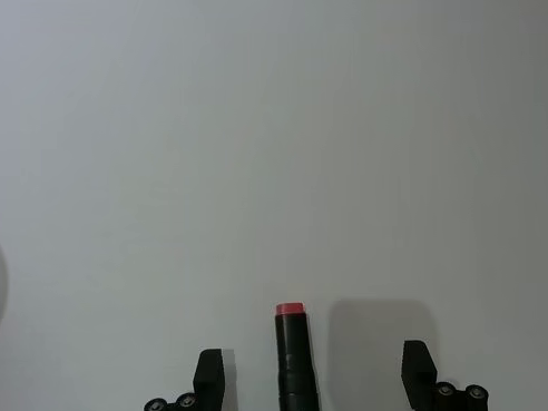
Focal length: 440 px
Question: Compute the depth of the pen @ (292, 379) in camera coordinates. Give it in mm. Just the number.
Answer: 178

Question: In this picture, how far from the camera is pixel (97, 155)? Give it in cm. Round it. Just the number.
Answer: 24

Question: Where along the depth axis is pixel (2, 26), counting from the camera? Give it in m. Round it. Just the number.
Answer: 0.28

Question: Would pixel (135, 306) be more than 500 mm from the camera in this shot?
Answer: no

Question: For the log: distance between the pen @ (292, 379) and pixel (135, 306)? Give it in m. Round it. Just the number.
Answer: 0.08

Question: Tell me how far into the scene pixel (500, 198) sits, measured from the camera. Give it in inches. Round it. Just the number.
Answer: 9

